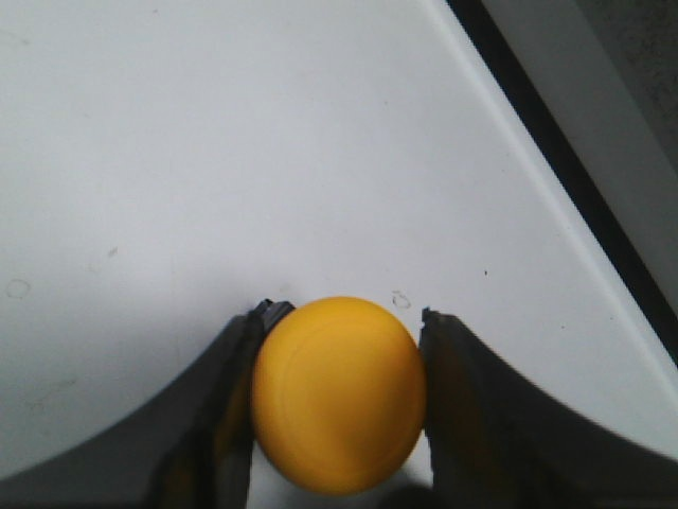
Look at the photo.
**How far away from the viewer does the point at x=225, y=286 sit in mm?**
around 172 mm

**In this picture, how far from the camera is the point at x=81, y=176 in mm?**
around 158 mm

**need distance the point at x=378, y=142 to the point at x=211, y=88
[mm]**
around 71 mm

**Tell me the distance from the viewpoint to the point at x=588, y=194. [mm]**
around 276 mm

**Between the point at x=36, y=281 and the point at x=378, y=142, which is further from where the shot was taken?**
the point at x=378, y=142

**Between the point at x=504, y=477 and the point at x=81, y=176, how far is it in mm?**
around 141 mm

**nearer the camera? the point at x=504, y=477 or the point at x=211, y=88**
the point at x=504, y=477

